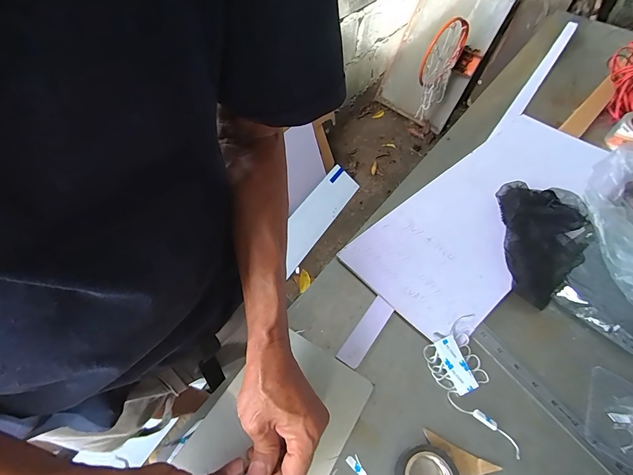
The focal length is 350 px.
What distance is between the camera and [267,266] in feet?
1.118

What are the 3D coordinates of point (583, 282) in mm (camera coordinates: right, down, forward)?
(380, 64, 493)

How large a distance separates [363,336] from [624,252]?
387 mm

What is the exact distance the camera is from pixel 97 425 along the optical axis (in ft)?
1.152

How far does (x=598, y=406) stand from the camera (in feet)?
1.327

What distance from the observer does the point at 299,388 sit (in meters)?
0.317

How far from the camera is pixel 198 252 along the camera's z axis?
0.299m

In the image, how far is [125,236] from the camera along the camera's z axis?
0.783 feet

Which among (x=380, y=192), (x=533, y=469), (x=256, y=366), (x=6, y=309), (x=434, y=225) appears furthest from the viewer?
(x=380, y=192)

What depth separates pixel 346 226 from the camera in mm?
1535

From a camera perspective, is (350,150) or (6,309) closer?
(6,309)

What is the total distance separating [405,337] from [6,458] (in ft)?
1.272

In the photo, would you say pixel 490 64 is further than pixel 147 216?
Yes

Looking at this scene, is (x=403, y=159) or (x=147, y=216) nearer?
(x=147, y=216)

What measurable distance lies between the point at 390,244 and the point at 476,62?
165.1 centimetres

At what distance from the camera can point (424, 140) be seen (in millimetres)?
1893

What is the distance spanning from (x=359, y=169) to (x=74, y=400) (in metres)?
1.593

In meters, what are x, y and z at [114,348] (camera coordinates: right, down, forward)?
(-0.153, 0.084, 0.262)

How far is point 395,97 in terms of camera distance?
6.632ft

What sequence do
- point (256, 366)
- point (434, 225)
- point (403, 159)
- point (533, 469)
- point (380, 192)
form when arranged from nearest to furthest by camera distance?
point (256, 366) < point (533, 469) < point (434, 225) < point (380, 192) < point (403, 159)

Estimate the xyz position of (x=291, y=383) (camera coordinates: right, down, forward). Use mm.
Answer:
(-22, 133, 314)

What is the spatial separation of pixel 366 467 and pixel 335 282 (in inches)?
8.58

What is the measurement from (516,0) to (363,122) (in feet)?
2.879
